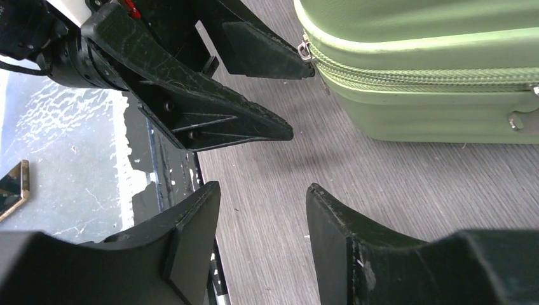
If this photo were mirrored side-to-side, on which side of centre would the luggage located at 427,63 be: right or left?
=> Left.
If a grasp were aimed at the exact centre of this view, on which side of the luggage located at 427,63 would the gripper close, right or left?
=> Left.
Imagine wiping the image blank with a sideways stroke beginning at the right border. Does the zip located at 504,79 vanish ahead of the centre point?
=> Yes.
